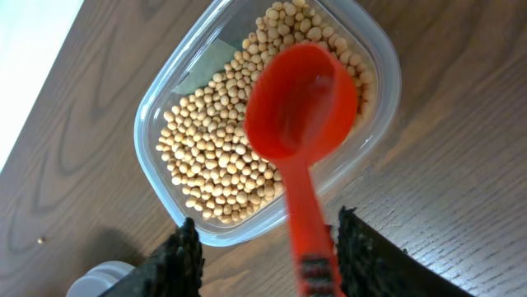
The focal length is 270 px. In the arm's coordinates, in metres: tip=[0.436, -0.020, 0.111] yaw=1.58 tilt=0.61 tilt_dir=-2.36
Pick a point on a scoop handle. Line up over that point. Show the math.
Scoop handle: pixel (299, 189)
Where the gripper would land: (330, 192)
Gap right in the image ≈ 0.004 m
Gap up in the image ≈ 0.016 m
Image right, in the arm's axes = (cos(yaw), sin(yaw)) = (cos(1.58), sin(1.58)) = (-0.009, 1.000)
Image up, in the arm's axes = (-sin(yaw), cos(yaw)) = (-1.000, -0.009)
Move = gap right * image right + gap up * image up = 0.004 * (-0.009, 1.000) + 0.016 * (-1.000, -0.009) = (-0.016, 0.004) m
Target = tip + move = (0.436, -0.020) + (-0.016, 0.004) = (0.420, -0.016) m
Distance to move = sqrt((-0.016)^2 + 0.004^2) = 0.016 m
Already lined up (within 0.02 m)? 0.016 < 0.02, so yes
